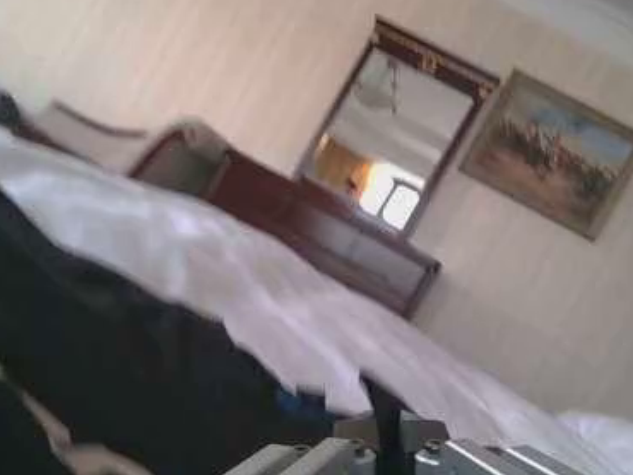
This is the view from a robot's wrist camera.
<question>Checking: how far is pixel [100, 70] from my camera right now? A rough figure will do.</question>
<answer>about 390 centimetres</answer>
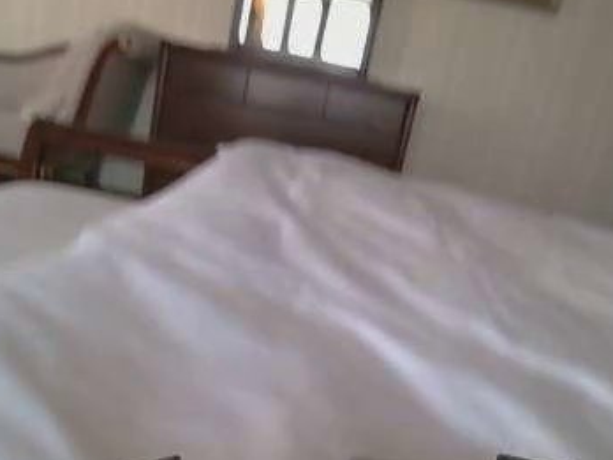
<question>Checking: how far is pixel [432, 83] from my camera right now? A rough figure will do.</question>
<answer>about 361 centimetres</answer>
